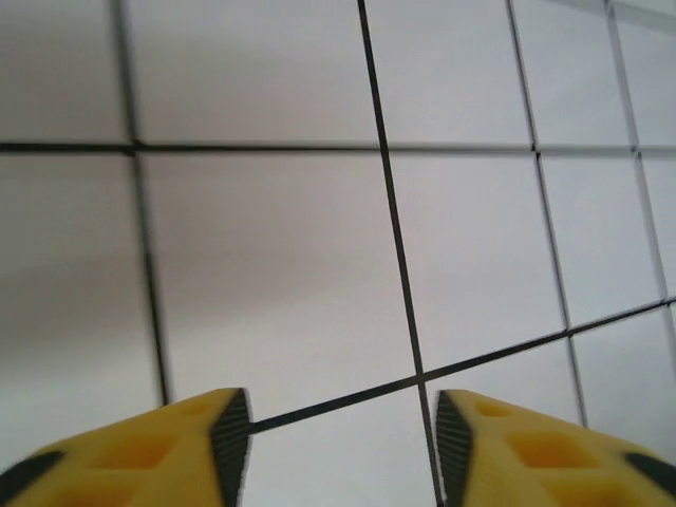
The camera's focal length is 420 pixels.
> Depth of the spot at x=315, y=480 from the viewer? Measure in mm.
Approximately 152 mm.
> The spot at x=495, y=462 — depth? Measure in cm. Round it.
Approximately 6 cm.
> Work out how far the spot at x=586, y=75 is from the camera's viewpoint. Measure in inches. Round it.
Approximately 10 in.
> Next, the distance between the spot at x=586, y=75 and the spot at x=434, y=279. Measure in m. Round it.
Approximately 0.18 m.
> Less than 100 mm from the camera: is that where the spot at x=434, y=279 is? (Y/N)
N.
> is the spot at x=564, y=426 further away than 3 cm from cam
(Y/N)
Y.
